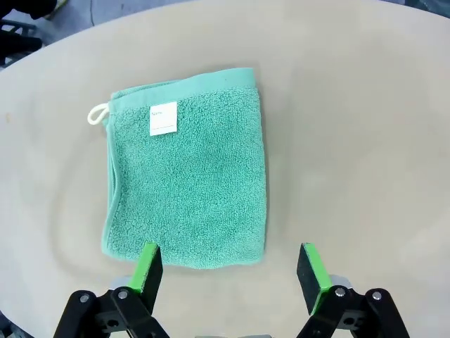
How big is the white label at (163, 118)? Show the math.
Physical span: about 3.1 cm
Opposite edges: (163, 104), (163, 134)
Span in the image = 134 - 104 = 30 px
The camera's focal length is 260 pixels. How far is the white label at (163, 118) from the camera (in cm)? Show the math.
Depth = focal length * physical span / span in the image = 260 * 3.1 / 30 = 26.9 cm
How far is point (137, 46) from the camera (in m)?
0.260
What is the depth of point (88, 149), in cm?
29.3
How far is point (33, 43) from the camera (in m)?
1.265
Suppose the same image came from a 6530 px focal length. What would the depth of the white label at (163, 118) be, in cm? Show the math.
Depth = focal length * physical span / span in the image = 6530 * 3.1 / 30 = 674.8 cm
